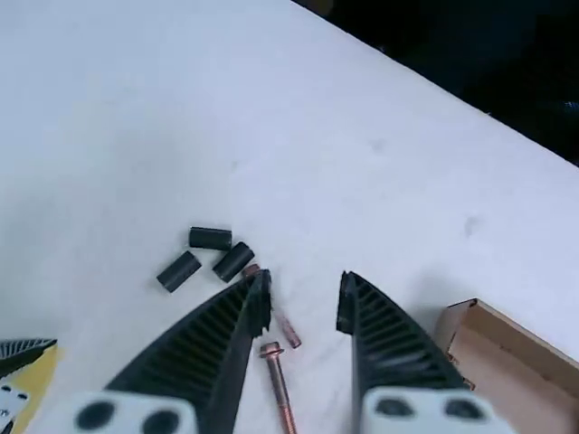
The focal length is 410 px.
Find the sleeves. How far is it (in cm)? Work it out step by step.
Pixel: (210, 238)
Endpoints: (188, 237), (231, 241)
Apparent size = sqrt((231 - 188)^2 + (241 - 237)^2) = 43 px
Real size ≈ 3.5 cm
Distance from the camera = focal length * real size / apparent size = 410 * 3.5 / 43 = 33.4 cm
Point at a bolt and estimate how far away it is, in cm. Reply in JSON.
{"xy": [279, 390], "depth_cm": 31.2}
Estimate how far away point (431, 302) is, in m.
0.353
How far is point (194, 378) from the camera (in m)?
0.088
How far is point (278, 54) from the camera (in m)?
0.410
